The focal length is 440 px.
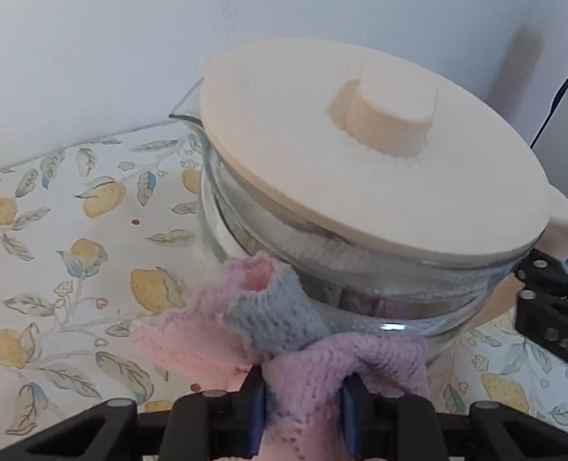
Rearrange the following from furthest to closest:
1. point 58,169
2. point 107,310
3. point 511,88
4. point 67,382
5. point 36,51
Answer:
point 511,88 > point 58,169 > point 36,51 > point 107,310 > point 67,382

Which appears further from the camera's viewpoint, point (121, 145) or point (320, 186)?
point (121, 145)

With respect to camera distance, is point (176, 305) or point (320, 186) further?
point (176, 305)

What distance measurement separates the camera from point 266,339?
0.120 m

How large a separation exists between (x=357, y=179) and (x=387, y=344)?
0.052 metres

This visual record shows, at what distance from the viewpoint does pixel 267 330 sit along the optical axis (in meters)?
0.120

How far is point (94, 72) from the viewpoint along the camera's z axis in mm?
364

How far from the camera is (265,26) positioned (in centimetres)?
43.4

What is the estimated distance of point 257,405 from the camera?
10.3 centimetres

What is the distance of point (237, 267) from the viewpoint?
131 millimetres

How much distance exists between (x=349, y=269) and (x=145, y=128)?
365 mm

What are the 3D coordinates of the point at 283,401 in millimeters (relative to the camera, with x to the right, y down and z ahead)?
(0, 47, 115)

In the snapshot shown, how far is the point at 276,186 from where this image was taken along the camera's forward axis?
125 mm

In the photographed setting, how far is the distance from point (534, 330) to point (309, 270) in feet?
0.333

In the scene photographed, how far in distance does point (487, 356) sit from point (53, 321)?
0.326 metres

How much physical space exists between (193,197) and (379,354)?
27.6 centimetres

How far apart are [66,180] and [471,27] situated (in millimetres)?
618

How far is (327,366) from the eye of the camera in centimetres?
11.8

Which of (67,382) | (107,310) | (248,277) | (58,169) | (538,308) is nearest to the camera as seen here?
(248,277)

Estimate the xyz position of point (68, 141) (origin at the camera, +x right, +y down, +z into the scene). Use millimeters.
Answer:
(-215, -92, 397)

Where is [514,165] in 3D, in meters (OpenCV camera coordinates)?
(0.094, -0.029, 0.163)

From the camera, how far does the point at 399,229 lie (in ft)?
0.402

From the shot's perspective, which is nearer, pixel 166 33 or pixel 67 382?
pixel 67 382
